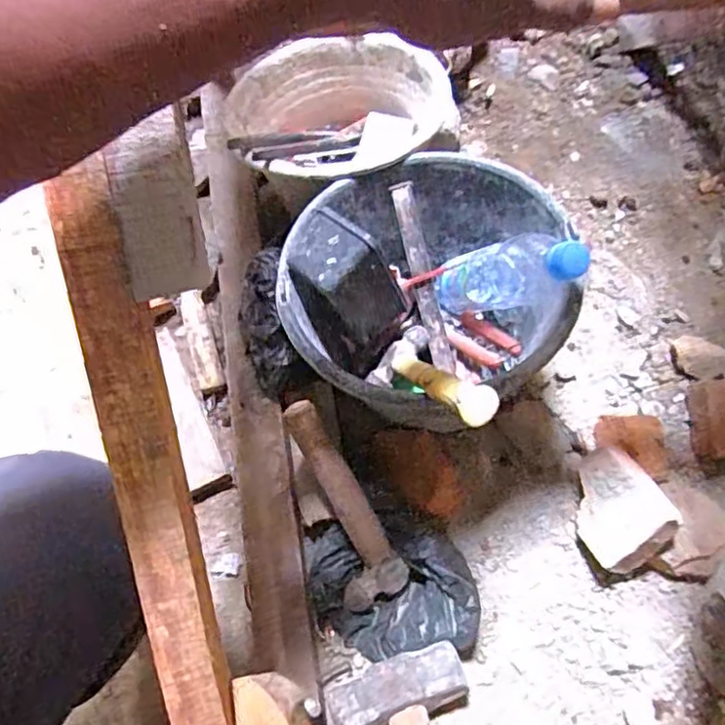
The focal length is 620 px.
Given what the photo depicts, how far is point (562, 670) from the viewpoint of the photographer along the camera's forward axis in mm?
609

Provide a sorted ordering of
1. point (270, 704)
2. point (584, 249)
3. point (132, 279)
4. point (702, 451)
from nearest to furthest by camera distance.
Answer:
point (132, 279)
point (270, 704)
point (584, 249)
point (702, 451)

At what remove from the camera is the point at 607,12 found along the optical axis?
1.030 feet

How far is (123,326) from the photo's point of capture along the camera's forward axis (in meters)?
0.332

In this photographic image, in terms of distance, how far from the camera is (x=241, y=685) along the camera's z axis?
1.359 ft

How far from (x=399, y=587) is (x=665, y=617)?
28.0 cm

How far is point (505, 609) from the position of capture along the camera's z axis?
63.4 centimetres

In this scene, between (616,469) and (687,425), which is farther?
(687,425)

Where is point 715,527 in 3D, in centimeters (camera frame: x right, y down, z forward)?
(35.9, 16.8, 61.4)

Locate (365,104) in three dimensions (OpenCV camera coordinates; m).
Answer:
(0.004, -0.321, 0.776)

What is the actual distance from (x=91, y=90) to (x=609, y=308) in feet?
2.203

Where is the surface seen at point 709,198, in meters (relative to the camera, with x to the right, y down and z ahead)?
(0.464, -0.219, 0.818)

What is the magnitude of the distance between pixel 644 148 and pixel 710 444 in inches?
16.88

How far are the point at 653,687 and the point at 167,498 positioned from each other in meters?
0.533

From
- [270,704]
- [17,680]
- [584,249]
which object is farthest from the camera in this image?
[584,249]

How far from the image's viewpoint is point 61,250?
0.319 meters

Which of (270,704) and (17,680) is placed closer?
(17,680)

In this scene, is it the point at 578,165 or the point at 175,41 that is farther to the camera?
the point at 578,165

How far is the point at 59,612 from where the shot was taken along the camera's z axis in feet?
1.306

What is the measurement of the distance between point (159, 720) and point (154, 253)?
0.509 m

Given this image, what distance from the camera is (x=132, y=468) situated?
344 millimetres

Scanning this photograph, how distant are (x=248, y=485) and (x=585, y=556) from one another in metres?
0.370

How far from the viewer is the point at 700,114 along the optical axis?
88.4cm
